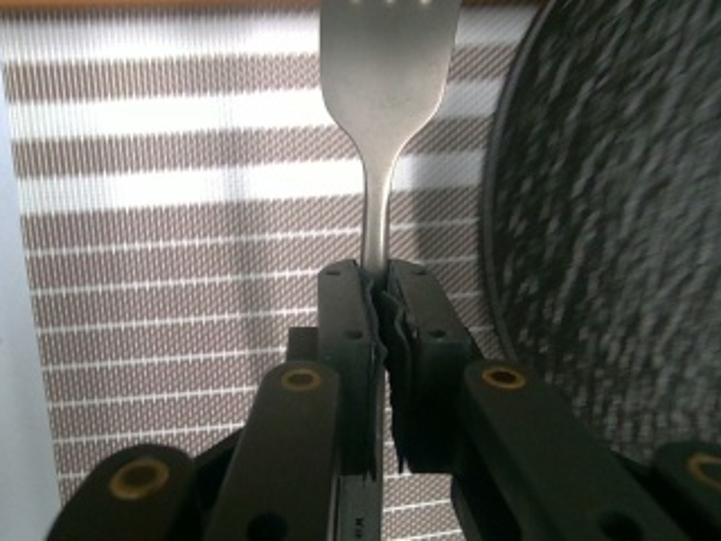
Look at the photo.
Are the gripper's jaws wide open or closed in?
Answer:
The jaws are closed in, with almost no gap between them.
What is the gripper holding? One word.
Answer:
Fork
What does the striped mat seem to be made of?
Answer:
It seems to be made of a woven material.
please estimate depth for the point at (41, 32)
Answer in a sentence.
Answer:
Its depth is about 13.9 cm.
